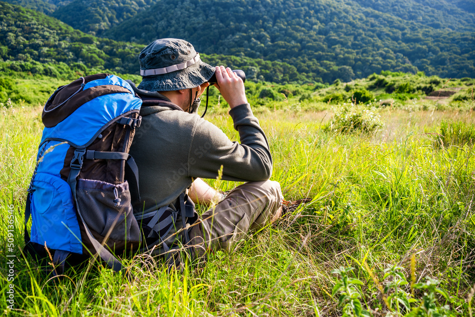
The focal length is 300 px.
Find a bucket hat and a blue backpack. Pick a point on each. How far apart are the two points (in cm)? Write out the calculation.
Bucket hat: at (172, 66), depth ≈ 101.3 cm
Blue backpack: at (84, 175), depth ≈ 80.2 cm
Offset across the image ≈ 39.6 cm
Depth offset = 101.3 − 80.2 = 21.1 cm
Distance = √(offset across the image² + depth offset²) = √(39.6² + 21.1²) = 44.9 cm
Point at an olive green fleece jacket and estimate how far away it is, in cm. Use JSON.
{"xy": [194, 152], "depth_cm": 89.7}
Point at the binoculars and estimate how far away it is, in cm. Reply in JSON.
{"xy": [235, 71], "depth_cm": 116.8}
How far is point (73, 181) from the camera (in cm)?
78.2
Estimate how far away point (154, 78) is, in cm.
102.2
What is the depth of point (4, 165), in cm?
140.2
